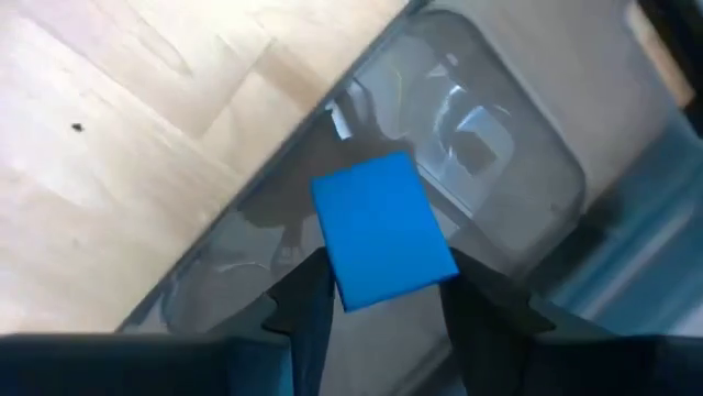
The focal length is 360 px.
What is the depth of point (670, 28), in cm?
14.5
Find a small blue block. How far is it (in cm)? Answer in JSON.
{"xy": [391, 259], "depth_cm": 8.7}
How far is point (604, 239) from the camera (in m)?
0.154
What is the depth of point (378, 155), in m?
0.144
